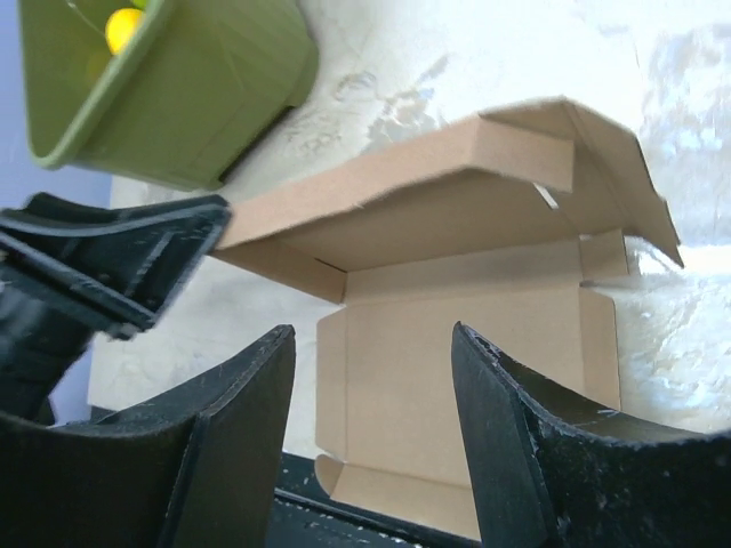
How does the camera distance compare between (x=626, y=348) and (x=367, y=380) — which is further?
(x=367, y=380)

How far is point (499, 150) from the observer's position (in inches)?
6.97

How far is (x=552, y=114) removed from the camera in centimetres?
16.9

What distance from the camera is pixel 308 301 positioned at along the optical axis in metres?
0.417

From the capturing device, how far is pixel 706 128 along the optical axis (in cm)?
25.5

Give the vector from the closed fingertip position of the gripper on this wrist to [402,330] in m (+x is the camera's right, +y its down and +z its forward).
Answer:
(0.023, 0.021, 0.204)

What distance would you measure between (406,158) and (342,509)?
299 millimetres

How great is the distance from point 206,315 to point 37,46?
35.5 cm

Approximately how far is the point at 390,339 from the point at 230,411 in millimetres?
278

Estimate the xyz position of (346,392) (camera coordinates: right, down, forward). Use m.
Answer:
(-0.023, 0.093, 0.377)

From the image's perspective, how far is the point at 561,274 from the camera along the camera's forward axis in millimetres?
290

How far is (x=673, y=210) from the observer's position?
0.259 m

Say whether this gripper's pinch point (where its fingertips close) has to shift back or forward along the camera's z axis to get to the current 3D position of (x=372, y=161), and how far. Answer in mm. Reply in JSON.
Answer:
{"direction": "forward", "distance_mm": 63}

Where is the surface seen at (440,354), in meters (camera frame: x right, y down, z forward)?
(0.048, 0.054, 0.332)

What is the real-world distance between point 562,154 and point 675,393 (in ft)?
0.528

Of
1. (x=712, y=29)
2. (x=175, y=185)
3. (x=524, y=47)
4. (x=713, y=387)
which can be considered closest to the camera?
(x=713, y=387)

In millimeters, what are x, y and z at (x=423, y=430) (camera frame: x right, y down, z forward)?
(36, 111, 333)

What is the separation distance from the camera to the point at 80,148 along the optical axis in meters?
0.382

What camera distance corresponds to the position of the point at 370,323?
372 millimetres

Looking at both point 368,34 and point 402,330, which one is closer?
point 402,330

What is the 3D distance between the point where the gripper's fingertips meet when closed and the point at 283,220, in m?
0.119

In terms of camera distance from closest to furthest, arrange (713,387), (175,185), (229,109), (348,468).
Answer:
(713,387)
(348,468)
(229,109)
(175,185)

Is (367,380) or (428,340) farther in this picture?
(367,380)

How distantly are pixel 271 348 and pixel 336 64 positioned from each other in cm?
39.2

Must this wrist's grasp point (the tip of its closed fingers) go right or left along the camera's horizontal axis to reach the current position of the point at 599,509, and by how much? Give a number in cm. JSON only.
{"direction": "right", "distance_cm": 3.0}

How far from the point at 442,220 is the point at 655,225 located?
11.2 centimetres

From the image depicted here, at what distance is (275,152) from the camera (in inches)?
18.57
